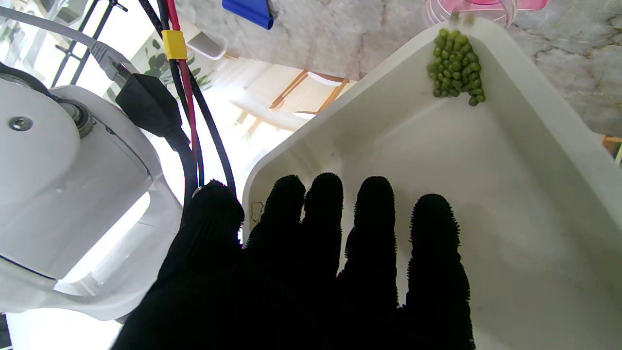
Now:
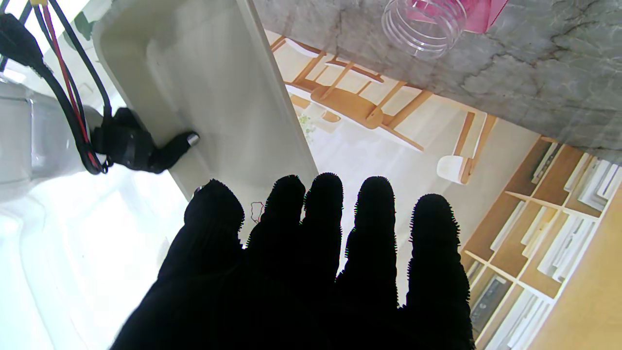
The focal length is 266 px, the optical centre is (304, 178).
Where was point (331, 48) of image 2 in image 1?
[353, 75]
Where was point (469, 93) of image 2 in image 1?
hidden
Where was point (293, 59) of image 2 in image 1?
[316, 90]
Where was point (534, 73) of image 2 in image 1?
[589, 65]
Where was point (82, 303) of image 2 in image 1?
out of view
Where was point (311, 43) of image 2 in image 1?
[333, 73]
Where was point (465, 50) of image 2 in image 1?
hidden
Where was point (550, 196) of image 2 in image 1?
out of view
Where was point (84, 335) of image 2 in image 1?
out of view
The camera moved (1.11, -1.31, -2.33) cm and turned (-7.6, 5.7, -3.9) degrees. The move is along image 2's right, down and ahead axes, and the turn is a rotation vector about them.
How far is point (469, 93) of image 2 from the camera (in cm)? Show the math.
Match in image 1: hidden, so can't triangulate
Estimated depth ≈ 42.9 cm
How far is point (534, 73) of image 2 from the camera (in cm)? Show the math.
Match in image 1: (589, 65)
Lens distortion: too large to triangulate
Estimated depth ≈ 31.3 cm
